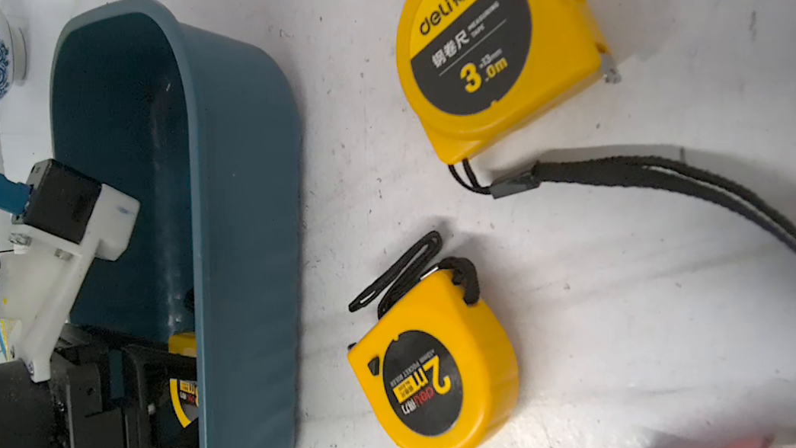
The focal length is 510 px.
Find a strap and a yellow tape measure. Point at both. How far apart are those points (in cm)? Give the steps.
Strap: at (665, 174), depth ≈ 13.5 cm
Yellow tape measure: at (432, 361), depth ≈ 17.8 cm
Offset across the image ≈ 7.6 cm
Depth offset = 17.8 - 13.5 = 4.3 cm
Total distance = √(offset across the image² + depth offset²) = √(7.6² + 4.3²) = 8.7 cm
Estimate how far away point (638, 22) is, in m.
0.143
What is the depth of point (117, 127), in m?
0.314
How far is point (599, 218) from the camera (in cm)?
15.8
